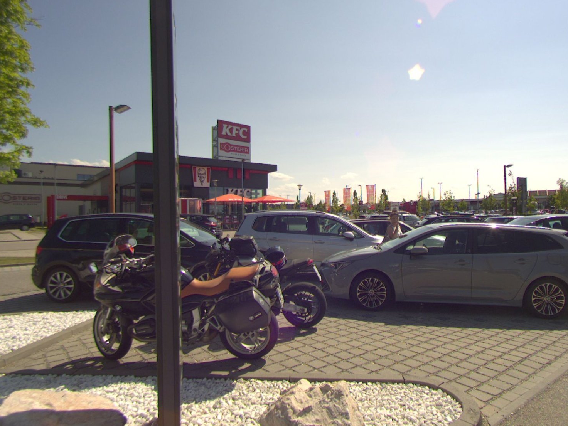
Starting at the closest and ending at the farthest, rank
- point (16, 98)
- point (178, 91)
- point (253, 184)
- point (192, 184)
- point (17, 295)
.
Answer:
point (178, 91), point (16, 98), point (17, 295), point (192, 184), point (253, 184)

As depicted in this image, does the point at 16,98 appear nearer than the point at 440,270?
Yes

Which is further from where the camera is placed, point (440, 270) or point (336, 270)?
point (336, 270)

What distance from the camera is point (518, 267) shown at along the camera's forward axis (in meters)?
5.76

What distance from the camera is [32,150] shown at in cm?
357

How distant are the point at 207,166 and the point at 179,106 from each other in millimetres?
37219

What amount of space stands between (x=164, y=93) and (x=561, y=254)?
6197mm

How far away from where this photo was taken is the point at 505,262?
578 centimetres

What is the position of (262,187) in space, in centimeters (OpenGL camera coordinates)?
(-235, 277, -4287)

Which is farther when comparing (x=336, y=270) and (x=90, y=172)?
(x=90, y=172)

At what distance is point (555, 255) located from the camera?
5.73 metres

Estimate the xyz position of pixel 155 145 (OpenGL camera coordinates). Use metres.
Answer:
(-0.76, 0.39, -2.34)

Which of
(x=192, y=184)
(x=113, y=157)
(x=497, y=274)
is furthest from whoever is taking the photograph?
(x=192, y=184)

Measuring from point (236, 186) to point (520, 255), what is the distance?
119ft

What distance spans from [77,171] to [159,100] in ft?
236

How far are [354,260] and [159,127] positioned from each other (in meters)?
4.62

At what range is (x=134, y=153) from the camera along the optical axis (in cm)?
3379

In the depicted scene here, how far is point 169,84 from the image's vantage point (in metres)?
2.34

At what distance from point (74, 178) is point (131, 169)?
36.5m

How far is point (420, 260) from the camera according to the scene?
601 cm

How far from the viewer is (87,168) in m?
66.7

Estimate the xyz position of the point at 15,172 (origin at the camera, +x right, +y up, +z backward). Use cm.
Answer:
(-238, 34, -355)

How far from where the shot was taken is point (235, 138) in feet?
257
